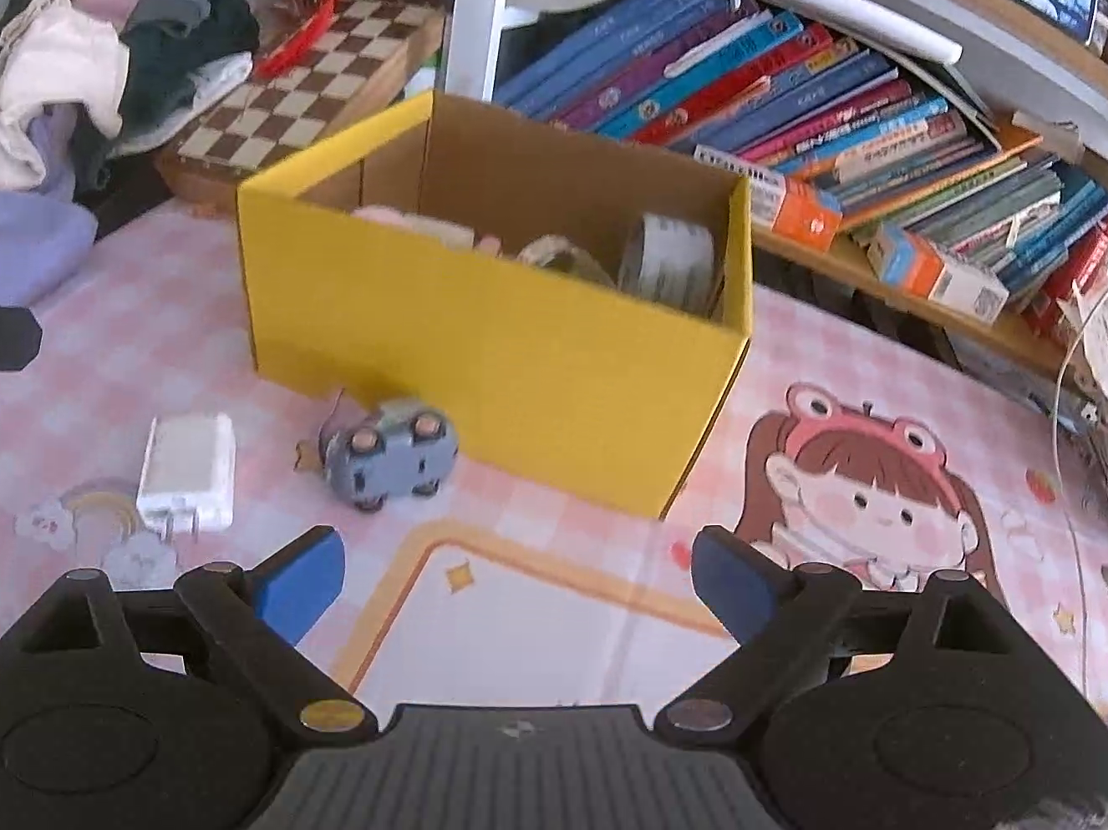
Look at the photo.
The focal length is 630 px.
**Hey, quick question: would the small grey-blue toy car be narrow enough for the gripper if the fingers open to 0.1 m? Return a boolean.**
true

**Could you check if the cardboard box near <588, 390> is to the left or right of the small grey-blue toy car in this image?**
right

